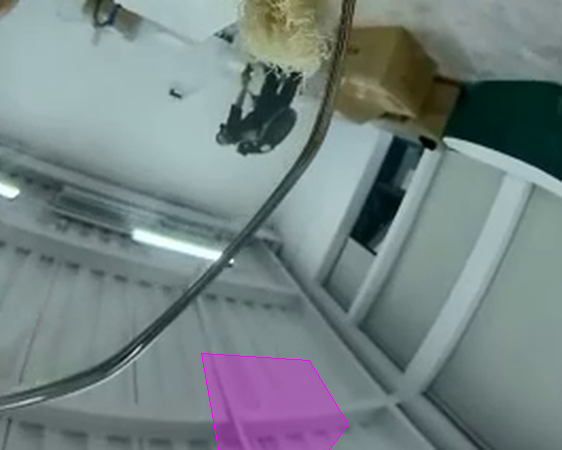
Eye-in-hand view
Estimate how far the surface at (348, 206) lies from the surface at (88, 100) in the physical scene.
About 362 cm.
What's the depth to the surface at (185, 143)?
About 426 cm.
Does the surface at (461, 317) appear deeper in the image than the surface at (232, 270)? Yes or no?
No.
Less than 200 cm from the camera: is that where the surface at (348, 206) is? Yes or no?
No.
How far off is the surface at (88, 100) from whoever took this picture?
About 358 cm.
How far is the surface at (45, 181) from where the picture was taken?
About 370 cm.
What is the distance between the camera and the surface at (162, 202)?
About 430 cm.
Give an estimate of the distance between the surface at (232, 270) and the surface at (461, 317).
About 274 cm.
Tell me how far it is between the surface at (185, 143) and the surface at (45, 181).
About 198 cm.
